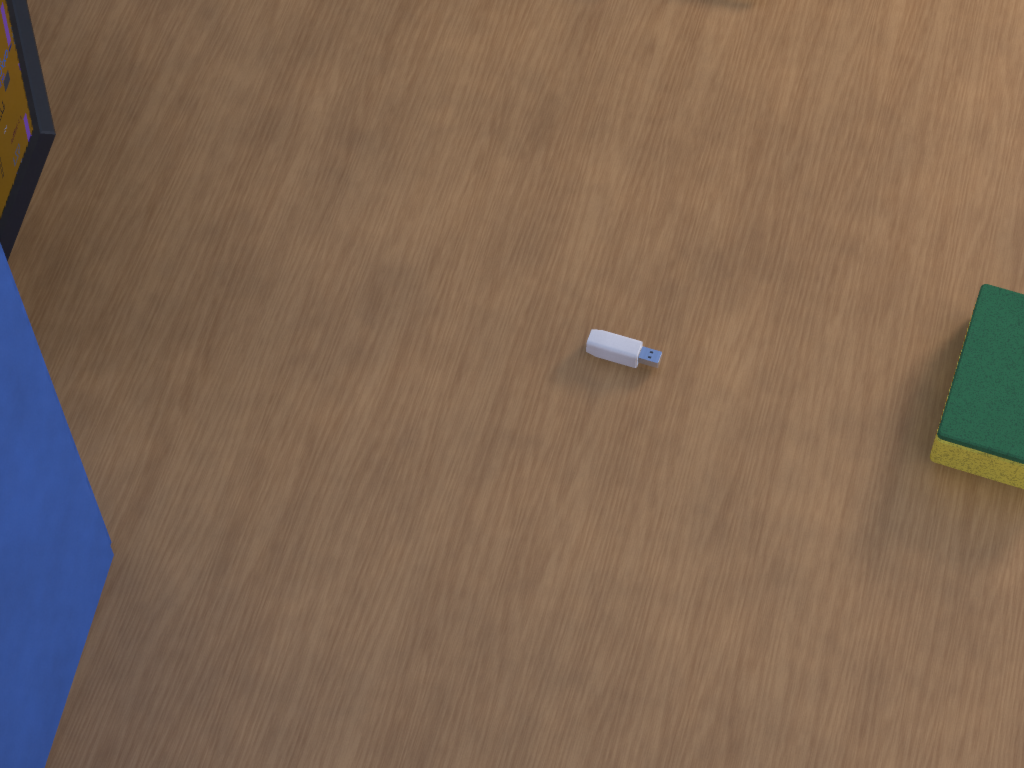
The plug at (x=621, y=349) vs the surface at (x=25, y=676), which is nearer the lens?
The surface at (x=25, y=676).
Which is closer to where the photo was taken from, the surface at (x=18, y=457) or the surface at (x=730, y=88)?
The surface at (x=18, y=457) is the nearer one.
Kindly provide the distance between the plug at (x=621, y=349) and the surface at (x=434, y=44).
It's about 261 mm.
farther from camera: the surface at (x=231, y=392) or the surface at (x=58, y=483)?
The surface at (x=231, y=392), by depth.
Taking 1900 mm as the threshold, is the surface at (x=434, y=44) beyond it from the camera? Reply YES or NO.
NO.
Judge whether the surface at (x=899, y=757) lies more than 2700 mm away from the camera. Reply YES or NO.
NO.
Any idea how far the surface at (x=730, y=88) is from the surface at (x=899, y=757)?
Best guess: 444 mm.
